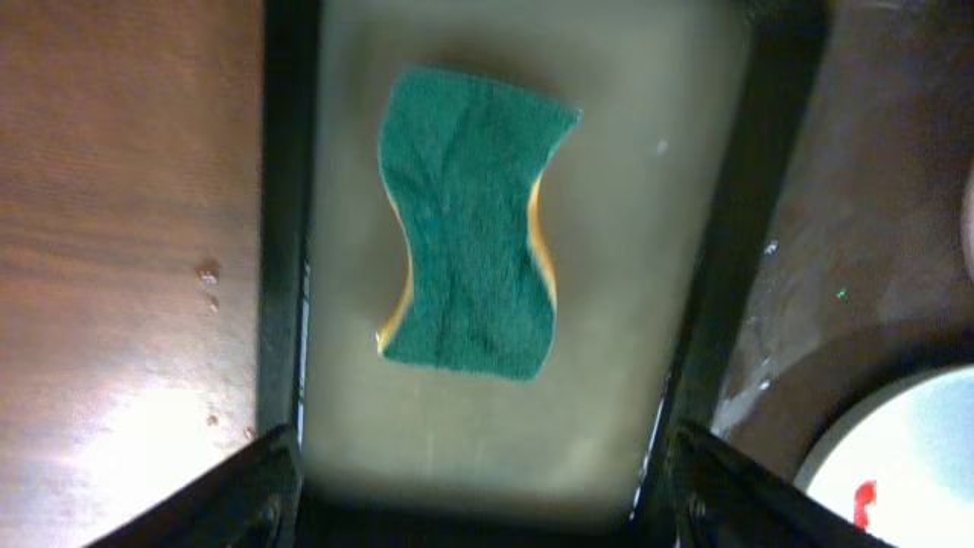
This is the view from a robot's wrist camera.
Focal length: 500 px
distance from camera to the green sponge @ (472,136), in cm?
18.4
Shift needed to aim at the green sponge, excluding any forward motion, in cm? Use signs: + is right and down.
(-0.6, -3.8)
